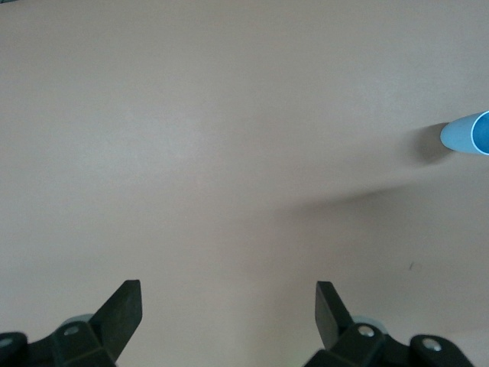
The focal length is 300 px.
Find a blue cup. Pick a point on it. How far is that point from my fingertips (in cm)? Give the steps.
Where the fingertips would meet: pixel (228, 298), depth ≈ 16.4 cm
Blue cup: pixel (466, 135), depth ≈ 51.3 cm
Forward = object depth - fingertip depth = 51.3 - 16.4 = 34.9 cm
Right of the fingertips ≈ 39.4 cm
Down from the fingertips ≈ -15.2 cm
Total distance = √(forward² + right² + down²) = √(34.9² + 39.4² + (-15.2)²) = 54.8 cm
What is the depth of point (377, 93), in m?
0.595
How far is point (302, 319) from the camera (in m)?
0.658
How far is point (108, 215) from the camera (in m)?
0.634
